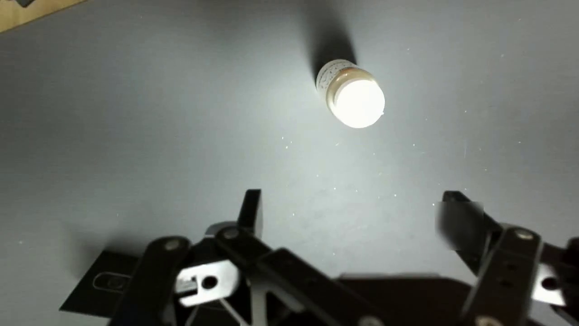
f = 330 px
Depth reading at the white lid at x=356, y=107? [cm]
27.9 centimetres

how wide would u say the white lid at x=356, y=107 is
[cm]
4.2 centimetres

